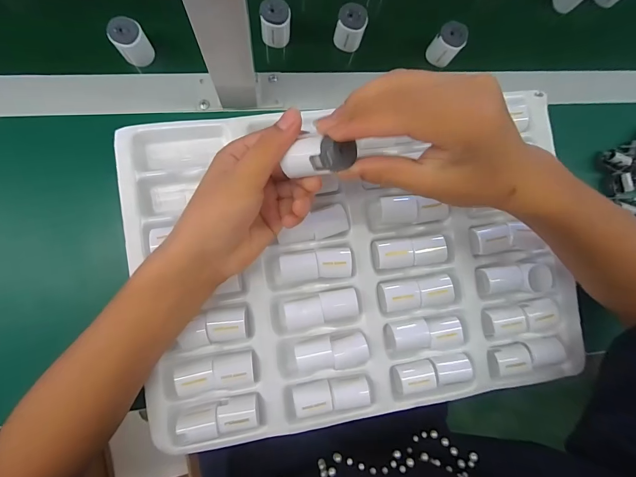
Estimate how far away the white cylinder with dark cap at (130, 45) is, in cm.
33.2
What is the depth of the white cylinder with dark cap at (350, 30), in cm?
35.6
